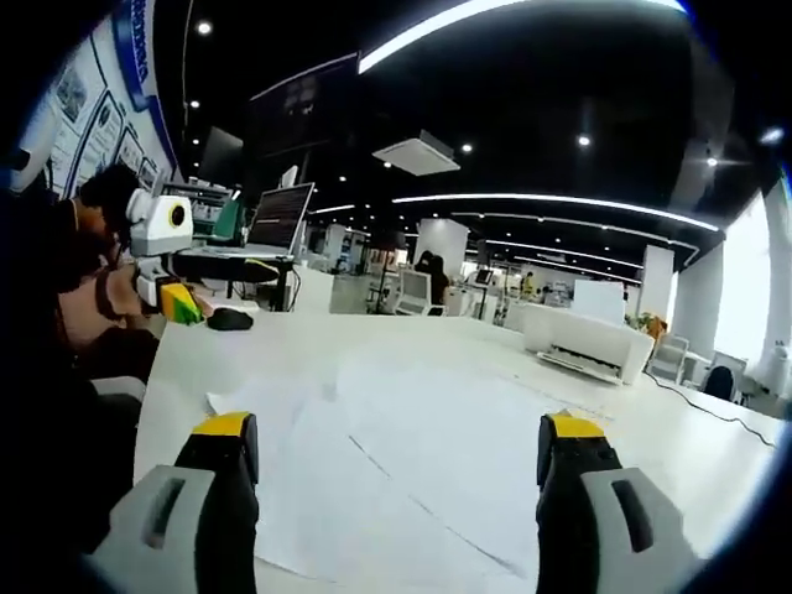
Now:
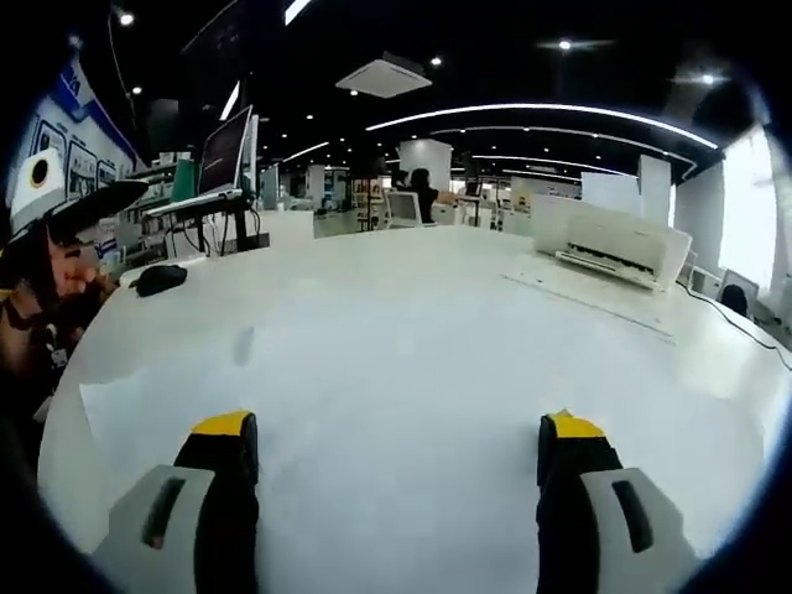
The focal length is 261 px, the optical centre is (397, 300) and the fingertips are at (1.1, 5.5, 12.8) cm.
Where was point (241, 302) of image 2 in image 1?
[298, 358]
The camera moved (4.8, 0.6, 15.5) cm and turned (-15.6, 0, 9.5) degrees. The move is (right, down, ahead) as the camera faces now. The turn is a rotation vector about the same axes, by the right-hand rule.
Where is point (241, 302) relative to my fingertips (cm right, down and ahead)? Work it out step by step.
In image 1: (298, 358)
Lens distortion: too large to triangulate
Estimated depth ≈ 24.9 cm
Right of the camera ≈ -16.9 cm
Down from the camera ≈ 0.2 cm
Offset = (right, down, depth) - fingertips = (-16.9, 0.2, 24.9) - (1.1, 5.5, 12.8) = (-18.0, -5.3, 12.1) cm
Would closing now pinch that exact spot? no
